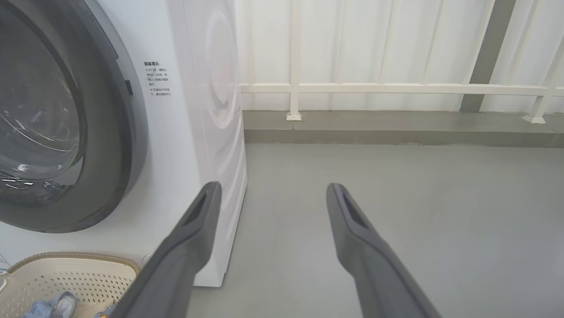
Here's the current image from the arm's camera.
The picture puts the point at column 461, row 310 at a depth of 56 centimetres.
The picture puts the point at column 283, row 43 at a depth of 124 centimetres.
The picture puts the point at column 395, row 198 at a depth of 90 centimetres.
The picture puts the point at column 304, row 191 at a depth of 93 centimetres.
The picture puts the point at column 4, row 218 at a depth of 44 centimetres.
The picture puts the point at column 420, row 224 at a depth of 79 centimetres.
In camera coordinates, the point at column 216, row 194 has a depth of 9 centimetres.
